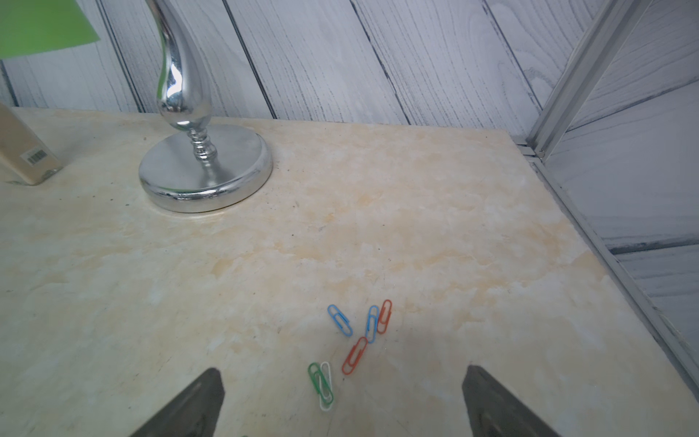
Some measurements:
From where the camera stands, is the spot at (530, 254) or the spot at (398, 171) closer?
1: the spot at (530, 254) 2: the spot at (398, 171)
1: the spot at (530, 254)
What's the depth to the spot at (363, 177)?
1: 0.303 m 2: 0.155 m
1: 0.303 m
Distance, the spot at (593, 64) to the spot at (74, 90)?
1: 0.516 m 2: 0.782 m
2: 0.782 m
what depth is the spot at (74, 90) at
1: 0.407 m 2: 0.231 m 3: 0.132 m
1: 0.407 m
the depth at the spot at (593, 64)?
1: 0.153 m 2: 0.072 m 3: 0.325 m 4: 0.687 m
3: 0.325 m
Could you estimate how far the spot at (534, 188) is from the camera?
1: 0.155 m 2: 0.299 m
2: 0.299 m
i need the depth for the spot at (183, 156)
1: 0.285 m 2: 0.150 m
1: 0.285 m
